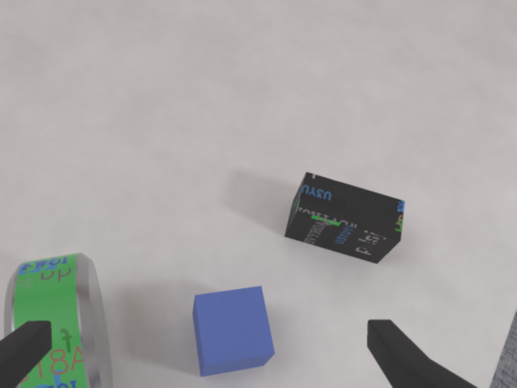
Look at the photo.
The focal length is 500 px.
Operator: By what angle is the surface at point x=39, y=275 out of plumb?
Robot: 58 degrees
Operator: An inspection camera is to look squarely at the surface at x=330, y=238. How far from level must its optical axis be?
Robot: 0 degrees
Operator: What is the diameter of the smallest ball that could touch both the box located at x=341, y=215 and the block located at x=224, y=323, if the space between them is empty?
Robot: 0.052 metres
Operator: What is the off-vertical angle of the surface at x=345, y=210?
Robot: 90 degrees
